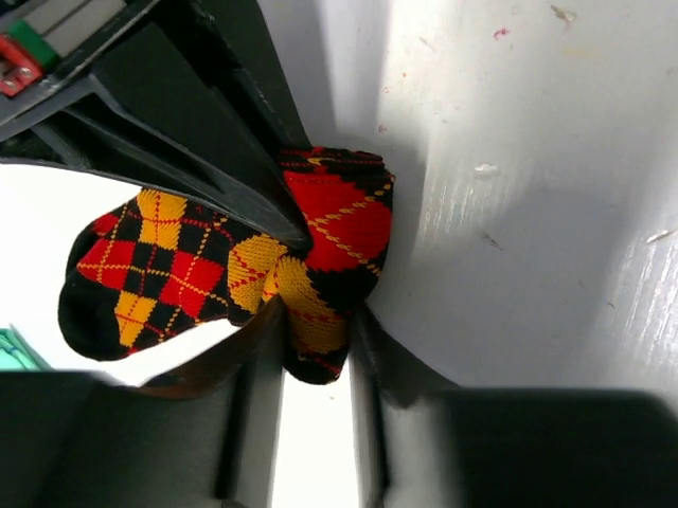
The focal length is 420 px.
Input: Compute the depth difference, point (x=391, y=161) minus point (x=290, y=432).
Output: -5.7 centimeters
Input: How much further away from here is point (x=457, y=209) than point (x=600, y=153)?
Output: 2.5 centimeters
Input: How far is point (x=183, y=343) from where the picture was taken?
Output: 23.5 centimeters
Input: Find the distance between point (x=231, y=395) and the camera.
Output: 6.9 centimeters
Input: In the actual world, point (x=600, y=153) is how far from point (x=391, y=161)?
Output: 5.9 centimeters
